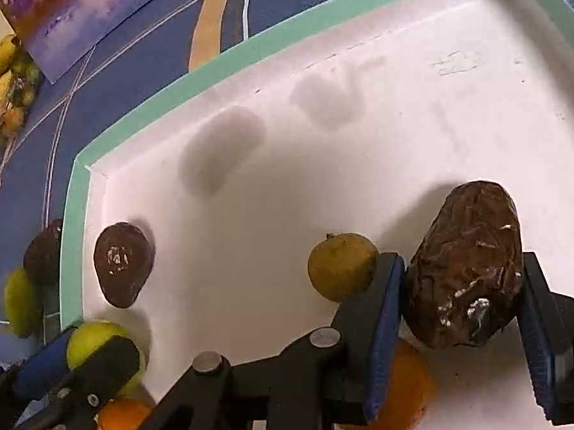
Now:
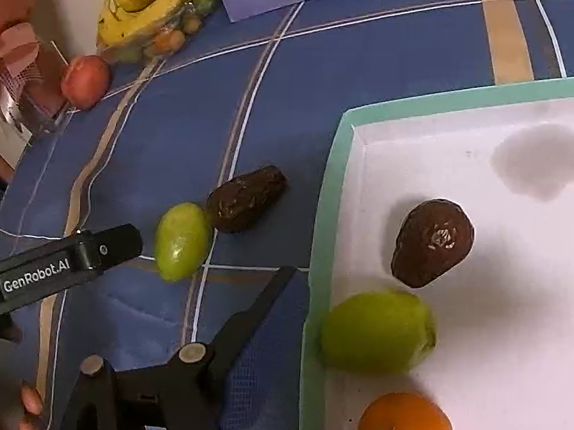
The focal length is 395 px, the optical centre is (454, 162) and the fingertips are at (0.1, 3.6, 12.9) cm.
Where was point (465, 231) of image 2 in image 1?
[140, 248]
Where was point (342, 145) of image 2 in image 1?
[78, 189]
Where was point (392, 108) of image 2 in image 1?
[104, 143]
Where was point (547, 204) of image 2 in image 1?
[212, 199]
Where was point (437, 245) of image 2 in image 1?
[113, 270]
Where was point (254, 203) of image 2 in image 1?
[49, 257]
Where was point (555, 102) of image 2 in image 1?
[224, 83]
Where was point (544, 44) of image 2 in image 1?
[236, 21]
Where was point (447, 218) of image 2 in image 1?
[116, 242]
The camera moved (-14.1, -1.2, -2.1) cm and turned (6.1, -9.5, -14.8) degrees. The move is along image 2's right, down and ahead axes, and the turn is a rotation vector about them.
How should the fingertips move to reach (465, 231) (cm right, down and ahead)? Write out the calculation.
Match in image 1: (140, 248)
Lens distortion: too large to triangulate
Depth: about 17.4 cm
Right of the camera = (x - centre x) * depth / focal length = (465 - 454) * 17.4 / 395 = 0.5 cm
Down from the camera = (y - centre y) * depth / focal length = (231 - 162) * 17.4 / 395 = 3.0 cm
Offset = (right, down, depth) - fingertips = (0.5, 3.0, 17.4) - (0.1, 3.6, 12.9) = (0.4, -0.6, 4.5) cm
Would the fingertips close on that exact spot? no
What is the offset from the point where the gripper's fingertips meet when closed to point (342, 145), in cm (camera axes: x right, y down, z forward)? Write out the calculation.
Match in image 1: (78, 189)
Lens distortion: too large to triangulate
Depth: about 21.9 cm
Right of the camera: about -6.4 cm
Down from the camera: about -1.0 cm
Offset = (right, down, depth) - fingertips = (-6.4, -1.0, 21.9) - (0.1, 3.6, 12.9) = (-6.5, -4.6, 9.0) cm
Would the fingertips close on that exact spot? no
